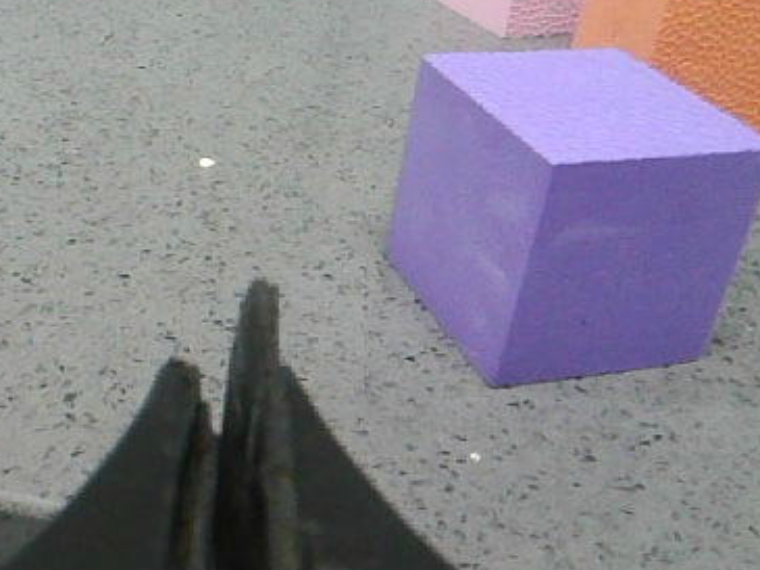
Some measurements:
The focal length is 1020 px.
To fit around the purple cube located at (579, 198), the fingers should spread 8.2cm.
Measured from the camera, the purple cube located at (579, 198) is 21.7cm away.
